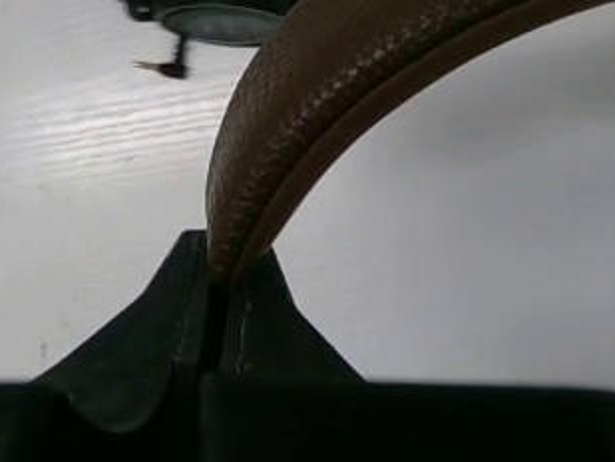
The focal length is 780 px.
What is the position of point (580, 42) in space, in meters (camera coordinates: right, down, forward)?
(0.129, -0.089, 0.371)

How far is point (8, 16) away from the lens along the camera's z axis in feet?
1.29

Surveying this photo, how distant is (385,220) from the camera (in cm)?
39.2

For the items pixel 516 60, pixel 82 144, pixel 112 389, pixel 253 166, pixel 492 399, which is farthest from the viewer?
pixel 82 144

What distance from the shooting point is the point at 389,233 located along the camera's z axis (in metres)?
0.39

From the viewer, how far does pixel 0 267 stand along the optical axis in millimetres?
414

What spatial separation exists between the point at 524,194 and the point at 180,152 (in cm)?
17.1

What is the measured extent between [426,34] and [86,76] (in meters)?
0.33

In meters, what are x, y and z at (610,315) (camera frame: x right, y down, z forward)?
(0.145, 0.040, 0.389)

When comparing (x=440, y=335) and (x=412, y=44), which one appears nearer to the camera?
(x=412, y=44)

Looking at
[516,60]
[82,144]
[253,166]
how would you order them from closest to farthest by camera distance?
[253,166]
[516,60]
[82,144]

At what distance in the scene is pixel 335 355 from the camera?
0.09m

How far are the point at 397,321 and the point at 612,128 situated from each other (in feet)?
0.46

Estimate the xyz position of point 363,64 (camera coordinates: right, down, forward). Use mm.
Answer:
(7, -20, 95)

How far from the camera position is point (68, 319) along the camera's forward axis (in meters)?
0.41

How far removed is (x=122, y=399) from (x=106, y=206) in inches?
13.50

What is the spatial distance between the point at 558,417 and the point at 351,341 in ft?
1.22

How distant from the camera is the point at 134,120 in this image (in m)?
0.40

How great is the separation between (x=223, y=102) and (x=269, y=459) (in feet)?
1.21

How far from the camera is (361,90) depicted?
9.6 centimetres

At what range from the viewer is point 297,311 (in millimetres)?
104

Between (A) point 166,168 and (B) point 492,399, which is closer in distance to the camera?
(B) point 492,399
